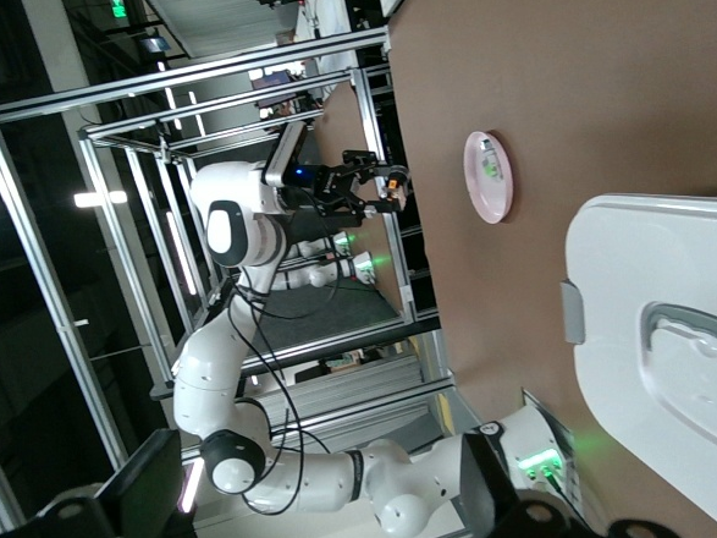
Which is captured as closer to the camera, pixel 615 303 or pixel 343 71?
pixel 615 303

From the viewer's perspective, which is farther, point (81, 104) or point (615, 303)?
point (81, 104)

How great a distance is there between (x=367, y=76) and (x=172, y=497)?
216.7 cm

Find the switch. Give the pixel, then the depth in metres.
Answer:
[393,185], 0.685 metres

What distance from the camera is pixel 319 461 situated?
0.90m

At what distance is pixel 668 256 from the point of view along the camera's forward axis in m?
0.33

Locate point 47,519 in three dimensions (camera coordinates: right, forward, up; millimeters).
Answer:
(-67, 101, -54)

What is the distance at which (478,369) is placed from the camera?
1344mm

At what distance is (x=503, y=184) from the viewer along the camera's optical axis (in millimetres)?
873

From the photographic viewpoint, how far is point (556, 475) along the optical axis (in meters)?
0.93

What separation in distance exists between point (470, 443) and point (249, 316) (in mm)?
660

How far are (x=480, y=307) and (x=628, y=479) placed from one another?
0.54 metres

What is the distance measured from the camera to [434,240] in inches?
57.18

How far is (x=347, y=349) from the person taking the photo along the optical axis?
228.1 centimetres

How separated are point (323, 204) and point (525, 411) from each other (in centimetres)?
66.1

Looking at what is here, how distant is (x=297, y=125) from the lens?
0.70 meters

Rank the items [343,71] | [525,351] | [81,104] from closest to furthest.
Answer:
1. [525,351]
2. [81,104]
3. [343,71]

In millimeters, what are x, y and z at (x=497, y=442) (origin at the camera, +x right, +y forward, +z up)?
(281, 949, -349)
